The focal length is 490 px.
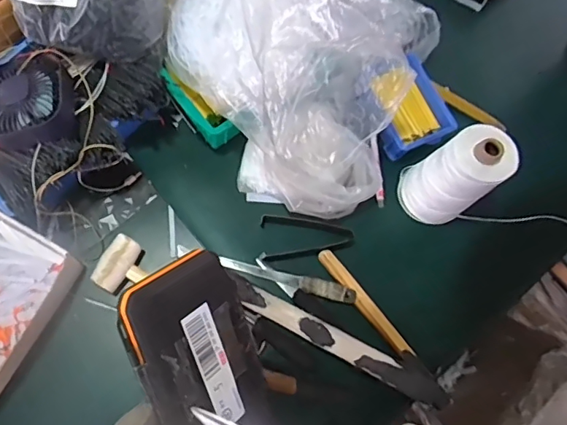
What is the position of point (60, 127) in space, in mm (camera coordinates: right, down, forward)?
(-296, -112, 610)

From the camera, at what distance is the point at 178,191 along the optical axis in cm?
75.1

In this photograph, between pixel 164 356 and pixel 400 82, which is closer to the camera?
pixel 164 356

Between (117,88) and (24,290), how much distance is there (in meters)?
0.320

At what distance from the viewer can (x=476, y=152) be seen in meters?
0.659

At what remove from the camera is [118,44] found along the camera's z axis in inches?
25.08

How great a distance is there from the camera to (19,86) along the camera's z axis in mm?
595

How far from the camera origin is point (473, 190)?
2.251 ft

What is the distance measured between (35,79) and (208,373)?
51.5 centimetres

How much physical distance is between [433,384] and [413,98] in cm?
42.9

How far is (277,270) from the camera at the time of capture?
730 millimetres

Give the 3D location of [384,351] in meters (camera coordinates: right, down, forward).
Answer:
(0.135, 0.194, 0.716)

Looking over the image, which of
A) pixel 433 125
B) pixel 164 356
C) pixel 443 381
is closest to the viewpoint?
pixel 164 356

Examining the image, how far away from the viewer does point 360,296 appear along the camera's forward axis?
0.732 metres

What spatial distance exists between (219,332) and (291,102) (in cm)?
34.2

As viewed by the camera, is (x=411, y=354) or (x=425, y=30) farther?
(x=425, y=30)

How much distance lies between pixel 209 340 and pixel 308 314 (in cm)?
43.1

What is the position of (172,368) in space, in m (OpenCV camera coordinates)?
(-0.060, 0.084, 0.256)

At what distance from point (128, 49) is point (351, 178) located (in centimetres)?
38.0

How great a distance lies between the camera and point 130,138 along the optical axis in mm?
759

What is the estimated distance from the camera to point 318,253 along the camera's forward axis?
74.8 centimetres

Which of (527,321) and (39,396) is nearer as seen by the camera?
(39,396)

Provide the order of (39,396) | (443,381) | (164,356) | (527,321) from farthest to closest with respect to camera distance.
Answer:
(443,381)
(527,321)
(39,396)
(164,356)
